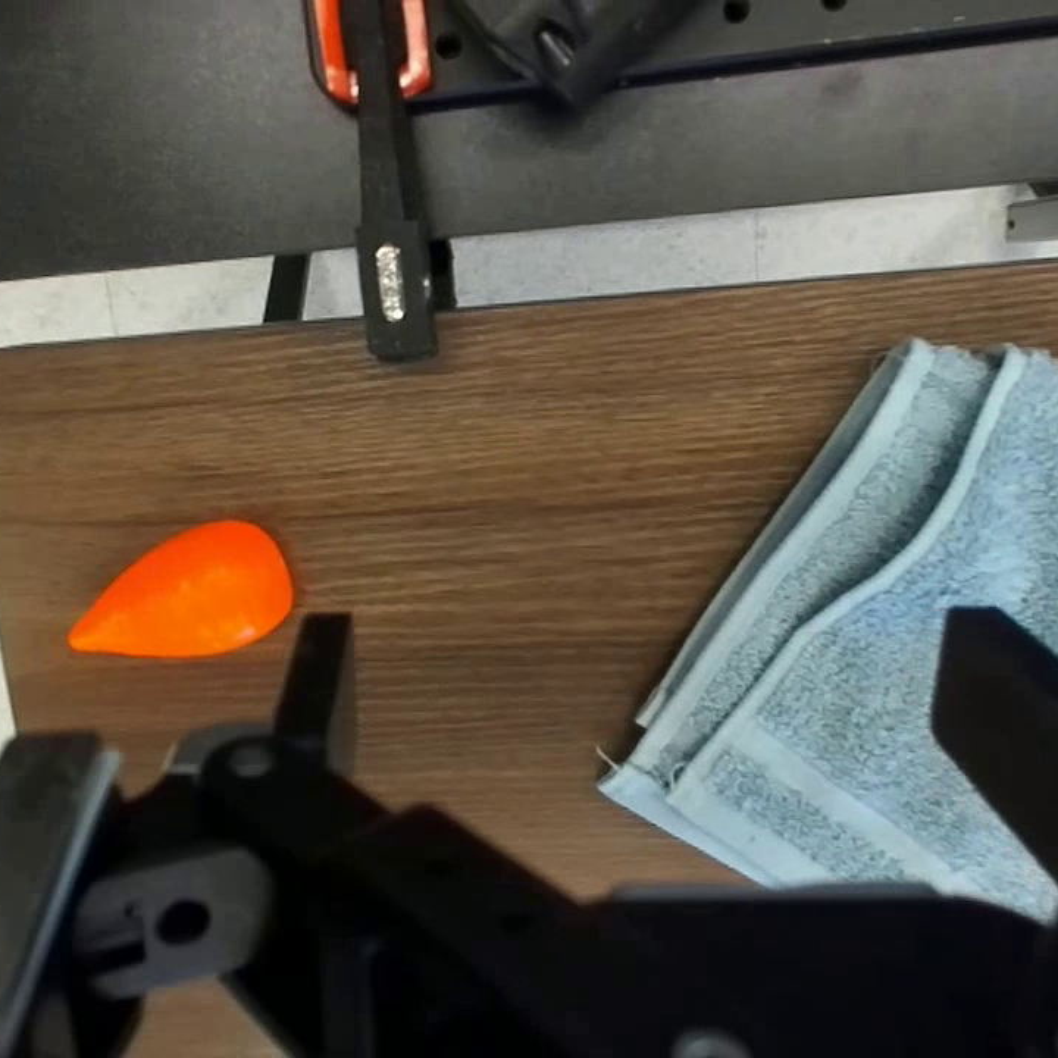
Teleop here, how wide is the orange carrot-like toy at (193, 591) so I can set the jaws?
Approx. 3.8 cm.

Longest visible extent of the orange carrot-like toy at (193, 591)?
Approx. 7.2 cm.

how far away is the black cart at (118, 160) from the orange carrot-like toy at (193, 591)
Approx. 14.1 cm.

